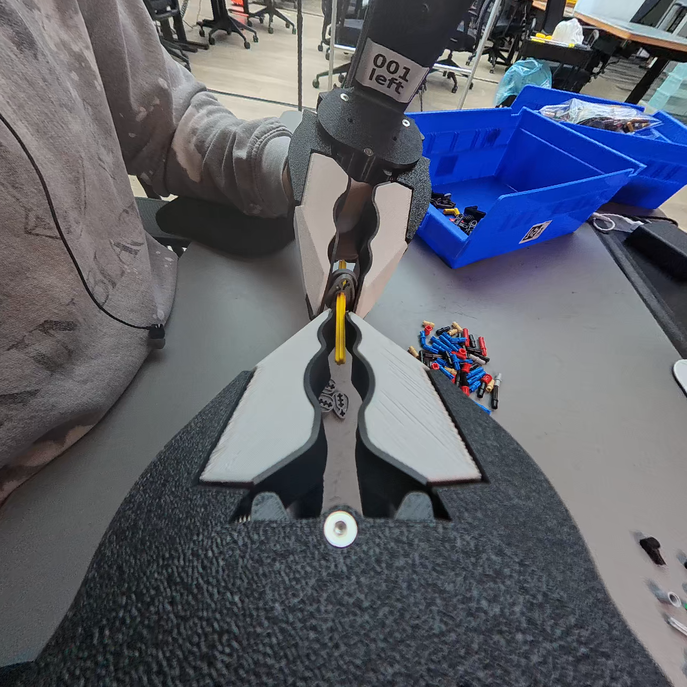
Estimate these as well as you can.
Can you tell how far the dark round bush at (x=342, y=284) is from the camera? Answer: 152mm
I need to know which of the axle at (x=340, y=342) and the point at (x=482, y=331) is farther from the camera. Answer: the point at (x=482, y=331)
I want to know how far the point at (x=427, y=428) is from the dark round bush at (x=342, y=284). Answer: 96mm
